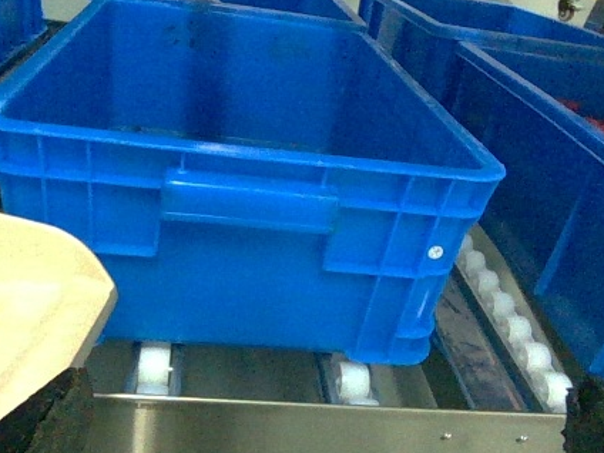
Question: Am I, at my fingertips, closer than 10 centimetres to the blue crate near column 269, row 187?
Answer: No

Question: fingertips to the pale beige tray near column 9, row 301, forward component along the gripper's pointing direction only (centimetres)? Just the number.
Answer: 15.2

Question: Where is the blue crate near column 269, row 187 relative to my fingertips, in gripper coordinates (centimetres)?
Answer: 0.9 to the left, then 6.8 down, then 22.9 forward

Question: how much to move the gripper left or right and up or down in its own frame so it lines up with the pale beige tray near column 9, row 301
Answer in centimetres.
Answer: 13.8 to the left, then 9.6 down

